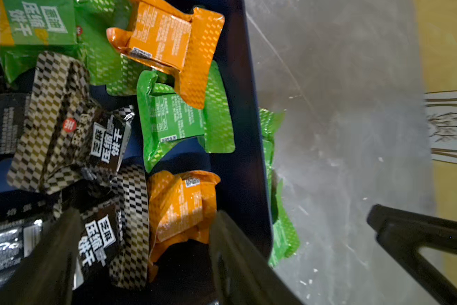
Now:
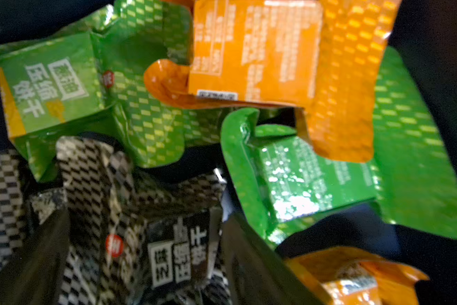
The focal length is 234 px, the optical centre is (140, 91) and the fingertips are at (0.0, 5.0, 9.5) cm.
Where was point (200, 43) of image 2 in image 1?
[139, 23]
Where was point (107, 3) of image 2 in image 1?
out of view
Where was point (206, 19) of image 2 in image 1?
[143, 13]
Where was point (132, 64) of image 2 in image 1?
[93, 28]
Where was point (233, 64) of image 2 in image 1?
[152, 39]
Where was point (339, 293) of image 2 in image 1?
[183, 186]
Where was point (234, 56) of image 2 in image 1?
[153, 35]
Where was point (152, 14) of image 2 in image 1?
[108, 6]
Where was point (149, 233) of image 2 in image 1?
[95, 118]
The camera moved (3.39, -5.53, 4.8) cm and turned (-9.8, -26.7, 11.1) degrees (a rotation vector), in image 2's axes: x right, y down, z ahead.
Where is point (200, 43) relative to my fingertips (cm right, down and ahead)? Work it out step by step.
Same point in image 1: (139, 23)
Lens distortion: small
With the camera's turn undone = (139, 23) rotated by (9.8, 26.7, -11.1) degrees = (239, -44)
Disparity in y = -44 - 43 = -87 px
Pixels from centre = -44 - 91 = -135 px
Depth = (focal length × move down - pixels from centre × move ahead) / disparity = (234 × (-5.53) - (-135) × 4.8) / (-87) = (-1294.02 - (-648)) / (-87) = -646.02 / (-87) = 7.4 cm
Right of the camera = (x - centre x) × depth / focal length = (200 - 140) × 7.4 / 234 = 1.9 cm
Down from the camera = (y - centre y) × depth / focal length = (43 - 91) × 7.4 / 234 = -1.5 cm
Offset = (right, down, depth) - fingertips = (1.9, -1.5, 7.4) - (0.0, 5.0, 9.5) = (1.9, -6.5, -2.1) cm
Is that point where the fingertips would close? no
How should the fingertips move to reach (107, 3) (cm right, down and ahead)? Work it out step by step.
Same point in image 1: out of view, so can't triangulate
Depth ≈ 10.1 cm
Right of the camera ≈ -1.4 cm
Down from the camera ≈ -3.6 cm
Offset = (right, down, depth) - fingertips = (-1.4, -3.6, 10.1) - (0.0, 5.0, 9.5) = (-1.4, -8.6, 0.6) cm
Is that point where the fingertips would close? no
